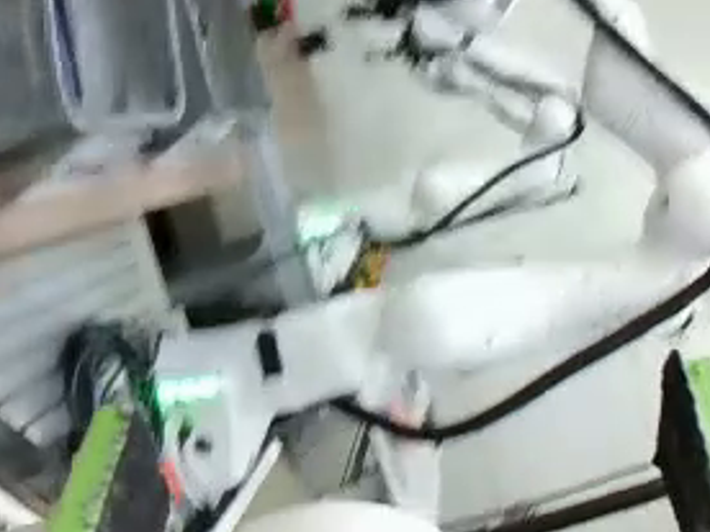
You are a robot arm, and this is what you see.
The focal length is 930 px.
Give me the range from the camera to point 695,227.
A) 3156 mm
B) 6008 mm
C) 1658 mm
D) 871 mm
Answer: D
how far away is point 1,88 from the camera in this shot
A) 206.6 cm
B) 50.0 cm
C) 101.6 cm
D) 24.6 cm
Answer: B
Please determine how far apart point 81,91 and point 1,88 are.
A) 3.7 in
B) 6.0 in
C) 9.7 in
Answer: C
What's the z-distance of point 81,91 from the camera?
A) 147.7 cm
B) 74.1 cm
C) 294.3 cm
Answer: B
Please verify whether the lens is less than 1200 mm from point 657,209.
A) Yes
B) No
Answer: A
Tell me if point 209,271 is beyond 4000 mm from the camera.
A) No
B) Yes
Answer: A
